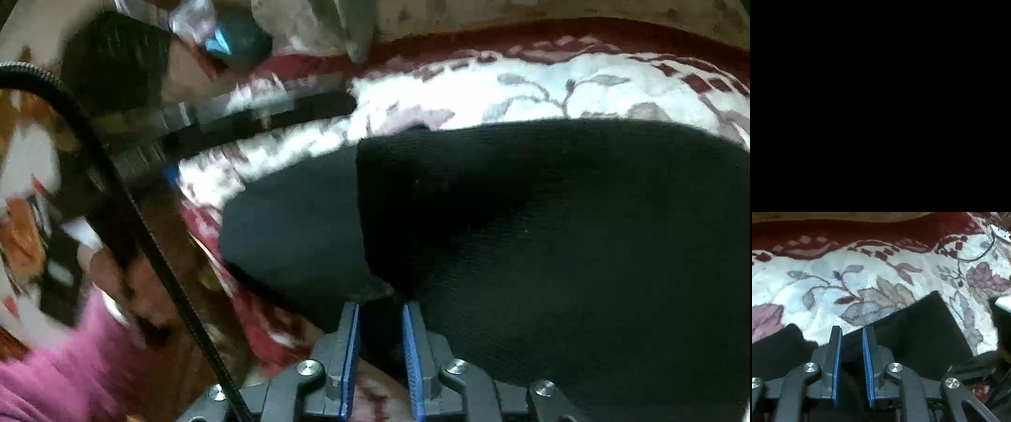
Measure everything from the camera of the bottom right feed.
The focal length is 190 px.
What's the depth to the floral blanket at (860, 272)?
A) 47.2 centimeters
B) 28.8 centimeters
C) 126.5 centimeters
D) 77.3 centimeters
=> B
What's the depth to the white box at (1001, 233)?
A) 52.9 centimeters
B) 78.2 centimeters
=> A
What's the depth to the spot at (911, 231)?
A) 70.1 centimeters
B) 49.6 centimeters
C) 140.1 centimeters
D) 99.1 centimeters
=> B
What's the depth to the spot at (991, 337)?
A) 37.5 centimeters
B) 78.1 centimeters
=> A
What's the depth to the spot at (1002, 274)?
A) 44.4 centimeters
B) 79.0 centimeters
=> A
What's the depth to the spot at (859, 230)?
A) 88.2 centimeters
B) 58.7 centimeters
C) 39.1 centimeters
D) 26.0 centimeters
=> C
